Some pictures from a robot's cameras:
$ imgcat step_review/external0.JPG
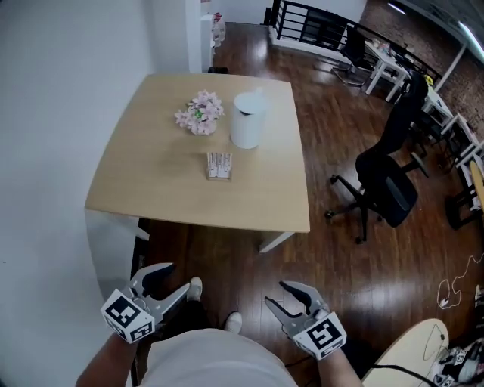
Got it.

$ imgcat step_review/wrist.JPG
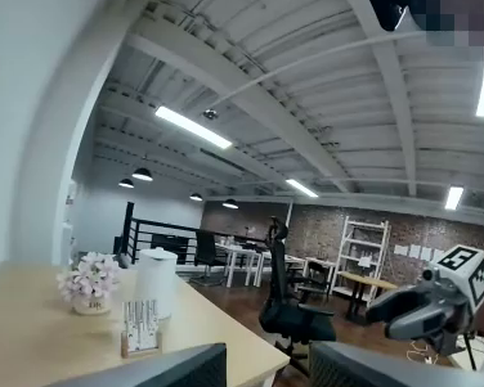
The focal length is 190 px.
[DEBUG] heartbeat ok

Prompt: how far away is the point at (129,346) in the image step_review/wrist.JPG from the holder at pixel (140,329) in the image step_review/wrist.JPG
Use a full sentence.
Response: As the crow flies, the holder at pixel (140,329) in the image step_review/wrist.JPG to the point at (129,346) in the image step_review/wrist.JPG is 0.05m.

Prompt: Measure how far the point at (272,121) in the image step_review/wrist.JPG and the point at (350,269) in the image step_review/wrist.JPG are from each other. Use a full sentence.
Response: The 3D distance between the point at (272,121) in the image step_review/wrist.JPG and the point at (350,269) in the image step_review/wrist.JPG comes to 3.54m.

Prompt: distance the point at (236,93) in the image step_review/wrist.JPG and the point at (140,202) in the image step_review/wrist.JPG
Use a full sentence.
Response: The point at (140,202) in the image step_review/wrist.JPG lies at a distance from the point at (236,93) in the image step_review/wrist.JPG of about 4.28m.

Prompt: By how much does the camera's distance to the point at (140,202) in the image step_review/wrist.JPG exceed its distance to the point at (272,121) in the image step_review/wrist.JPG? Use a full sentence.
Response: Along the depth axis, the point at (140,202) in the image step_review/wrist.JPG lies beyond the point at (272,121) in the image step_review/wrist.JPG by 2.61m.

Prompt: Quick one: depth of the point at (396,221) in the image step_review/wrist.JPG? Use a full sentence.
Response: The distance between the camera and the point at (396,221) in the image step_review/wrist.JPG comes out to 3.58m.

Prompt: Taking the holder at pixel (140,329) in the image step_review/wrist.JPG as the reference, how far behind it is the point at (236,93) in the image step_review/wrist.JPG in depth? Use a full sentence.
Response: The offset in depth of the point at (236,93) in the image step_review/wrist.JPG relative to the holder at pixel (140,329) in the image step_review/wrist.JPG is 1.80m.

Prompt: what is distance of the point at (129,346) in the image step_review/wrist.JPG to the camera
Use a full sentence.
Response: Along the camera's viewing axis, the point at (129,346) in the image step_review/wrist.JPG is 0.33m out.

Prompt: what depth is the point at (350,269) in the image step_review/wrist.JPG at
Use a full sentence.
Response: The camera sees the point at (350,269) in the image step_review/wrist.JPG at a depth of 3.77m.

